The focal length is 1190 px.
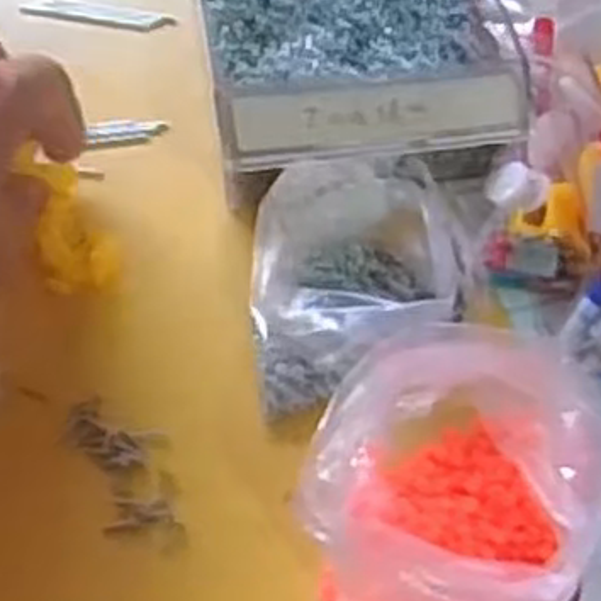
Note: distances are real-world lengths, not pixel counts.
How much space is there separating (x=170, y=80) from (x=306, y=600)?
9.75 inches

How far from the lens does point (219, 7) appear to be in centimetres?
50.7

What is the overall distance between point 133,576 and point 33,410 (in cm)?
7.2

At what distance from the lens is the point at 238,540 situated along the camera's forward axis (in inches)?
15.69

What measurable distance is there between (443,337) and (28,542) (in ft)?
0.481

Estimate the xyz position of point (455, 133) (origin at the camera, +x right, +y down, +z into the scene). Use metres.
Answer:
(0.059, -0.064, 0.449)

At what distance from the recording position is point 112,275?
465 millimetres

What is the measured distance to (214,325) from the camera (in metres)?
0.453

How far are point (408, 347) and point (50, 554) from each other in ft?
0.426

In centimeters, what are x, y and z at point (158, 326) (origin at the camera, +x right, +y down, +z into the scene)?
(-5.2, 0.9, 45.2)

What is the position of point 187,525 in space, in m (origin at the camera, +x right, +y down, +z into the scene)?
(-0.036, 0.072, 0.402)

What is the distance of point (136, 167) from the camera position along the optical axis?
0.504m

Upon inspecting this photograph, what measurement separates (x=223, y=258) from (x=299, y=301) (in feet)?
0.195

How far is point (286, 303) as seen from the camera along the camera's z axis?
423 millimetres

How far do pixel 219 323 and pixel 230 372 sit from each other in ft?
0.073

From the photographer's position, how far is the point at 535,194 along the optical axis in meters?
0.460

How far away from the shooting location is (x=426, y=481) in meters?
0.403

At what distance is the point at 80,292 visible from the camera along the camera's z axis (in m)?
0.460
